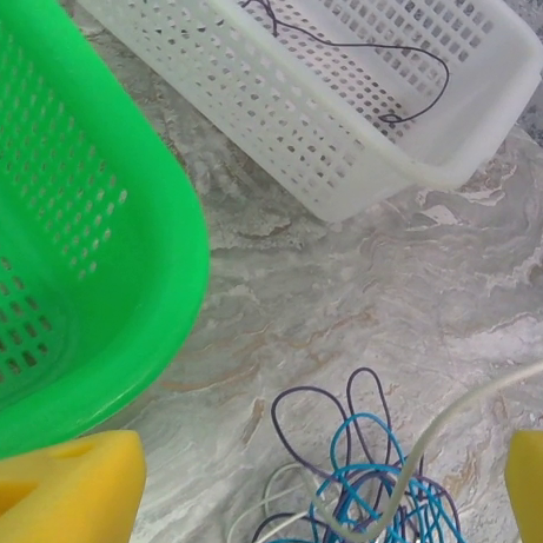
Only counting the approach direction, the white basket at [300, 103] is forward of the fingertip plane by 18.3 centimetres.
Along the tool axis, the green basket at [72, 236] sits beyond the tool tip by 12.2 centimetres.
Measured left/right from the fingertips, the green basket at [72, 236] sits 11.1 centimetres to the left.
